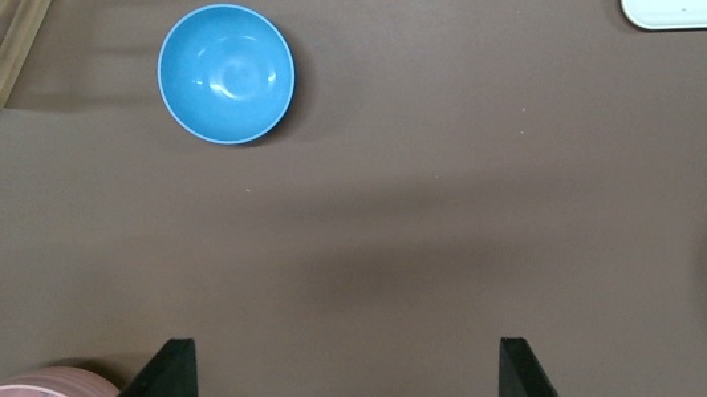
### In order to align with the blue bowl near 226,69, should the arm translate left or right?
left

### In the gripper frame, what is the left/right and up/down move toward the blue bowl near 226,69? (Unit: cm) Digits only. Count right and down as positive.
-15.3, -11.7

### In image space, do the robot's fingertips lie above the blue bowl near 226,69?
no

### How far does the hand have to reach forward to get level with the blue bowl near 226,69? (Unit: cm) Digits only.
38.1

